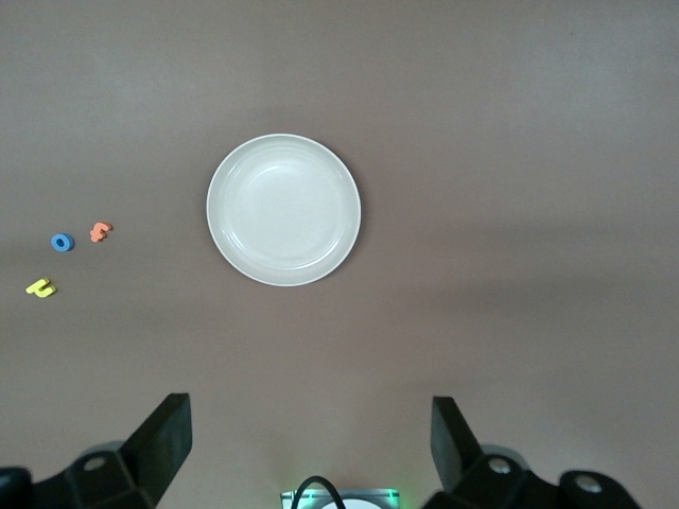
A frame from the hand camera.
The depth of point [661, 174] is 53.1 cm.
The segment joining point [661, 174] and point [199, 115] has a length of 60.3 cm.
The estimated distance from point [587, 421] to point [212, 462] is 60.0 cm.
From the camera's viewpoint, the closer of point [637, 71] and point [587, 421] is point [637, 71].
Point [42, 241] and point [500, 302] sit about 65.0 cm from each other.
